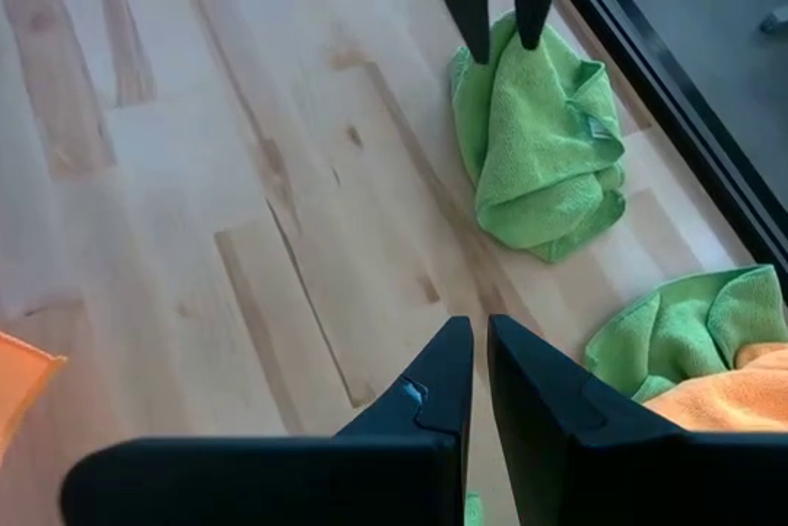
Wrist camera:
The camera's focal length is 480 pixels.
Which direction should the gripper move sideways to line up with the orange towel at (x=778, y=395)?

right

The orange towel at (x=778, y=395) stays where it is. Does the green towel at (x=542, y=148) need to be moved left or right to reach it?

right

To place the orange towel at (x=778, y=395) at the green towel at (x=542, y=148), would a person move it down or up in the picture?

up

